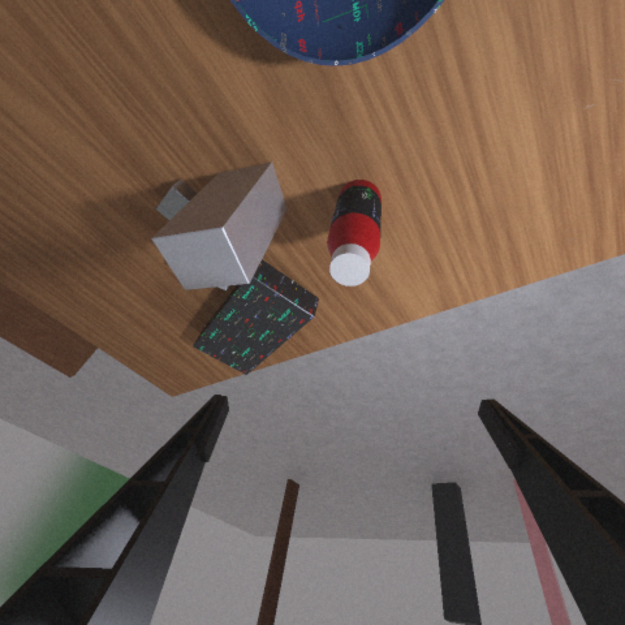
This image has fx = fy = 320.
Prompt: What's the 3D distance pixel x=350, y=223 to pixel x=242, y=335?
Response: 0.255 m.

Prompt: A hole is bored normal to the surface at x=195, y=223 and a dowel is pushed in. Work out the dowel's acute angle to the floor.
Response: 0 degrees.

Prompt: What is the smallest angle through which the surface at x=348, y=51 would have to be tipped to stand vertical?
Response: 24 degrees.

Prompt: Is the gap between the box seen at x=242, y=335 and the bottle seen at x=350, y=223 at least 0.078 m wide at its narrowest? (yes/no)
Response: Yes.

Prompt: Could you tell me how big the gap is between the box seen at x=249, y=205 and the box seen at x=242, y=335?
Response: 0.054 m.

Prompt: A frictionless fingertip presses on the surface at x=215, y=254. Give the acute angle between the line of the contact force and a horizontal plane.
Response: 90 degrees.

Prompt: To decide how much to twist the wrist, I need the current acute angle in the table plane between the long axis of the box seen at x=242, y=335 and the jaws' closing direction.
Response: 52 degrees.

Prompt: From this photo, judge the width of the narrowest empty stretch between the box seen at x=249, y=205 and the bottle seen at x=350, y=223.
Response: 0.055 m.

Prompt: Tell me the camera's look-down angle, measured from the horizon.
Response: 45 degrees.

